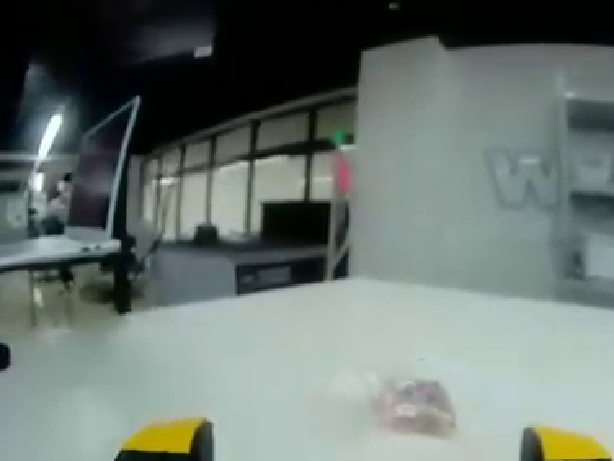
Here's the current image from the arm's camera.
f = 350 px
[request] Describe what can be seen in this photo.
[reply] A blurry indoor room that looks like an office, with a dark ceiling, a row of windows or glass panels and a pale wall with shelves and a large letter W. In the foreground is a white surface with a small clear and reddish item on it, between two yellow-and-black gripper tips. An open laptop stands on a table at the left.
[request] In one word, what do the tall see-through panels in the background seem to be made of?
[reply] Glass
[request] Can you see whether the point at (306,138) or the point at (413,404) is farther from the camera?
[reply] The point at (306,138)
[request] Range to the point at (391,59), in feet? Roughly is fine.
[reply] About 10 ft
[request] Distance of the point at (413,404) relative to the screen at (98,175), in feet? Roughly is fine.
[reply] About 2 ft
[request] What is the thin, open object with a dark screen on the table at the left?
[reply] A laptop
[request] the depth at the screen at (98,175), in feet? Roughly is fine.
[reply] About 2 ft
